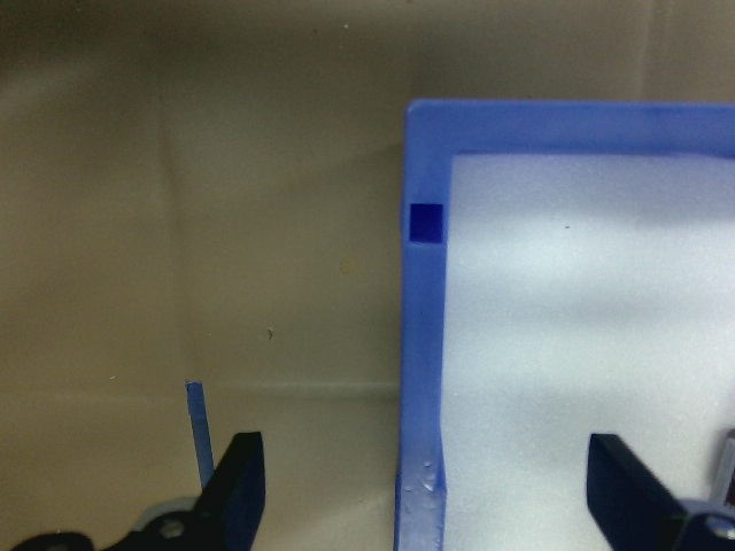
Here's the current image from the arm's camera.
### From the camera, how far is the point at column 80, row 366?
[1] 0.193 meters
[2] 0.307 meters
2

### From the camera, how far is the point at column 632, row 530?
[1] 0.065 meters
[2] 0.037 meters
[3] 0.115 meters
3

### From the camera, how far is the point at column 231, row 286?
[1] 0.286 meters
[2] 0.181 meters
1

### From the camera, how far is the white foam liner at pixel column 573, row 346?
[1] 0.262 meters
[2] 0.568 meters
1

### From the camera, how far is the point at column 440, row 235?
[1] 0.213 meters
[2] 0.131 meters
2

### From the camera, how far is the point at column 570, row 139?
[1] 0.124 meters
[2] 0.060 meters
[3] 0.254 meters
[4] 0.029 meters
1

